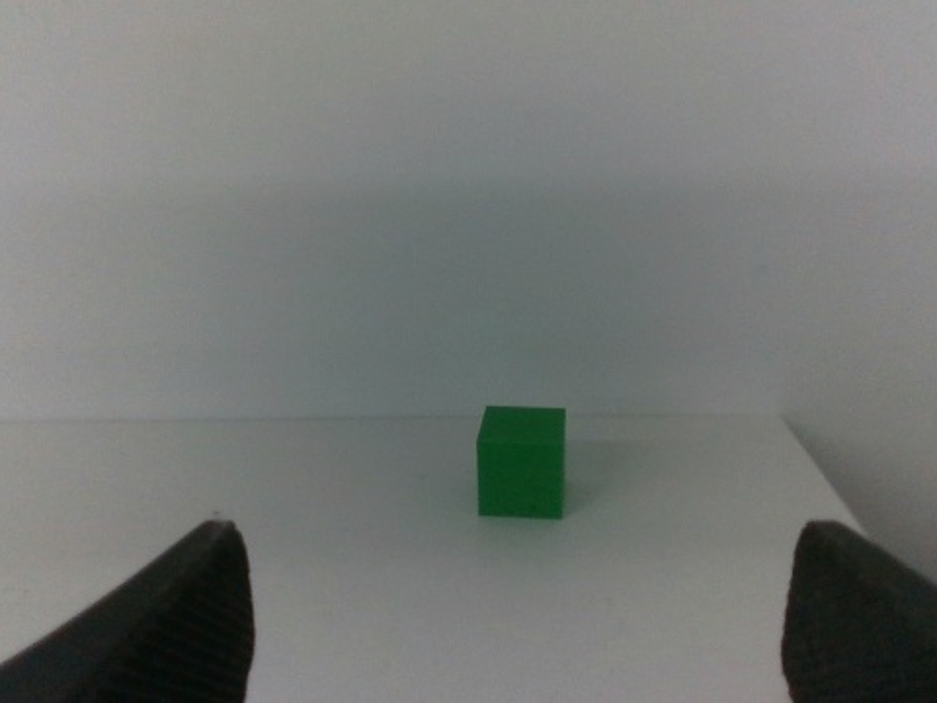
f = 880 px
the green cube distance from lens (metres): 0.523
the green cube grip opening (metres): 0.051
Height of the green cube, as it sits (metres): 0.049
